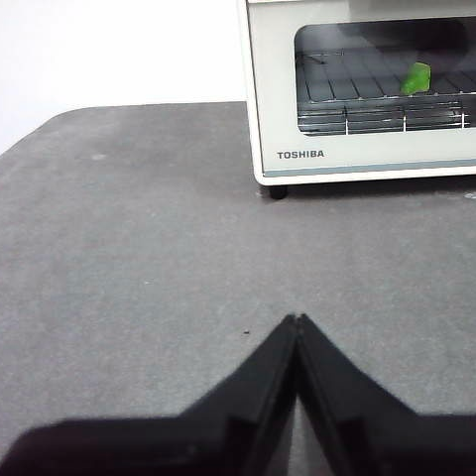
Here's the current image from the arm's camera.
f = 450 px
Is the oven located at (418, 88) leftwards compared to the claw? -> No.
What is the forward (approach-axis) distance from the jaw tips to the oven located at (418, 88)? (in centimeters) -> 29.2 centimeters.
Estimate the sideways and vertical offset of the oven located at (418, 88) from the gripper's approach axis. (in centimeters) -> Right: 10.1 centimeters, up: 5.6 centimeters.
